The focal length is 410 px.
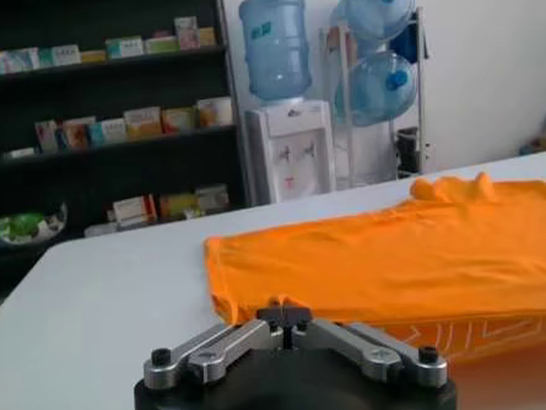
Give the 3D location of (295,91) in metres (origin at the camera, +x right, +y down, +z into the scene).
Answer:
(0.088, -0.461, 1.673)

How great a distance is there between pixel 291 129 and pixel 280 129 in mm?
45

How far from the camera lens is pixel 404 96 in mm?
1629

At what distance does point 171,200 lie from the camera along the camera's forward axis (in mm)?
1847

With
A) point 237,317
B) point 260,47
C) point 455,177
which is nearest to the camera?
point 237,317

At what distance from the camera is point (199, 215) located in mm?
1740

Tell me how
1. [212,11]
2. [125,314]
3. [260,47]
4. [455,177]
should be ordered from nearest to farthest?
[125,314], [455,177], [260,47], [212,11]

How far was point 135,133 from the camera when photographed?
173.6 centimetres

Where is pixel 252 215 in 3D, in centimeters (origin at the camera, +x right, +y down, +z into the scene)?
(-3.5, 1.8, 66.9)

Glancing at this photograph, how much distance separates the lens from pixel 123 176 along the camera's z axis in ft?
6.06

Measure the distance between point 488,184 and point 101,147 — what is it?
140.7 cm

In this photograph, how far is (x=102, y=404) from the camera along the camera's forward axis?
0.30m

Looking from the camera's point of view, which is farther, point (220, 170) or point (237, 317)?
point (220, 170)

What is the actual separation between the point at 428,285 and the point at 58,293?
430 mm

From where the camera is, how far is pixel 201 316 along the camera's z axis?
1.311 ft

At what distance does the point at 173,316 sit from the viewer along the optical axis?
0.41m

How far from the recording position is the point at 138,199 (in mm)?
1804

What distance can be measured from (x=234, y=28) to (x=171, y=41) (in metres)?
0.32

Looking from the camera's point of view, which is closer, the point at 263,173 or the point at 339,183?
the point at 263,173

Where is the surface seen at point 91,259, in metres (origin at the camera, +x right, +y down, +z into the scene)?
(-0.268, 0.080, 0.583)

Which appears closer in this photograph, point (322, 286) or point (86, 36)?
point (322, 286)

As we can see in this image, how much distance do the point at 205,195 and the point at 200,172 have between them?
13.0 centimetres

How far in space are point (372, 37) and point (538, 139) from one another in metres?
1.29
